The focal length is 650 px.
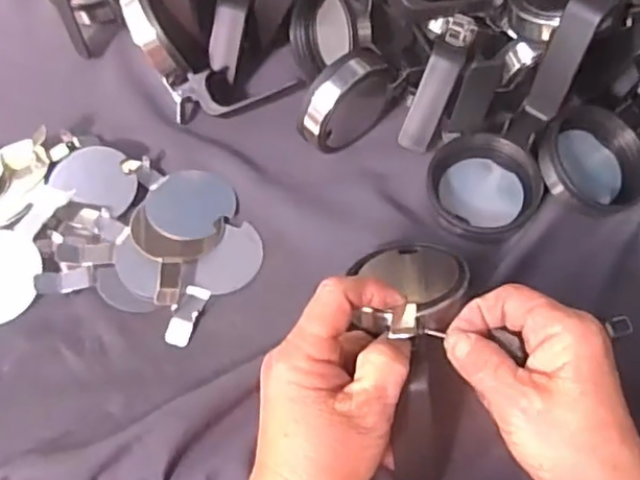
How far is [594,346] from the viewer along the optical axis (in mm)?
285

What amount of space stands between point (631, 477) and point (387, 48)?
0.294 m

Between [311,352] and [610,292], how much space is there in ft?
0.635

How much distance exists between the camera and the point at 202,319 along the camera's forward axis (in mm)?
394

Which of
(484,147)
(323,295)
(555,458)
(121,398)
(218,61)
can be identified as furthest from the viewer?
(218,61)

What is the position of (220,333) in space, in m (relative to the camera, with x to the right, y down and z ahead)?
(-0.059, 0.056, 0.392)

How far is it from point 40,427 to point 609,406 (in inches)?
11.56

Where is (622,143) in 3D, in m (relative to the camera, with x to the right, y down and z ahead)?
(0.196, -0.062, 0.411)

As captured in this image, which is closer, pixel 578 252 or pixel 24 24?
pixel 578 252

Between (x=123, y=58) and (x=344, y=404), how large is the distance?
33.0 cm

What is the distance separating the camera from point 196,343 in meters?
0.388

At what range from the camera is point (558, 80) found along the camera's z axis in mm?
370

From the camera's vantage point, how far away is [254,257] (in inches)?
16.26

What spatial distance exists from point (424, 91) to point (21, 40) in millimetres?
314

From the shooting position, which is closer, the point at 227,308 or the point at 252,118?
the point at 227,308

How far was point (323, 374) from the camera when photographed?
0.301m

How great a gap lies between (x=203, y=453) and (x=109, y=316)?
0.340ft

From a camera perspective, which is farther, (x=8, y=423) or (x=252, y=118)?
(x=252, y=118)

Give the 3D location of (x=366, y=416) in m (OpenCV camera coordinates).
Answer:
(0.021, 0.080, 0.293)

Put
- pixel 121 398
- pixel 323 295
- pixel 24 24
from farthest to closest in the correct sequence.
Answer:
pixel 24 24 → pixel 121 398 → pixel 323 295

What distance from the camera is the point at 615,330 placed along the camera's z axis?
0.374 metres

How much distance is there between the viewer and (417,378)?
317 mm

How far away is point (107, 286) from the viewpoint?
0.403m
